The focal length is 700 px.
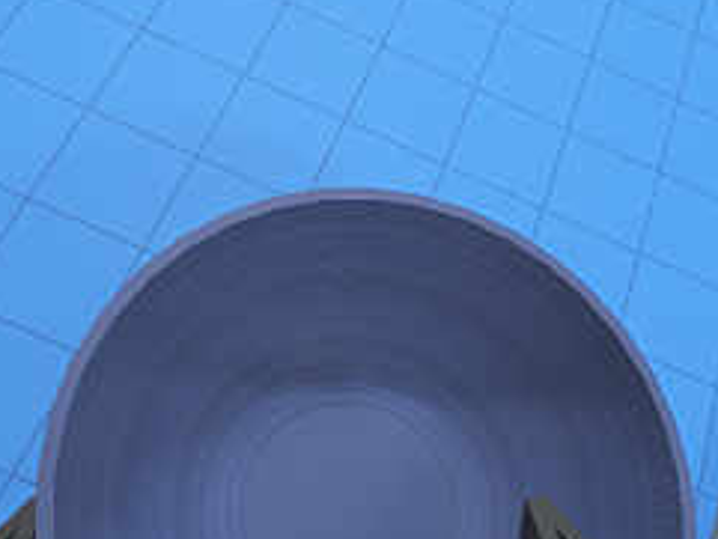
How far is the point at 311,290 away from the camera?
17.8 centimetres

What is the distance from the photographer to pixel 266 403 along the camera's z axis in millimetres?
179

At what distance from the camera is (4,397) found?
171mm

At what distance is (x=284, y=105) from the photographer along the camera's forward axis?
230 mm
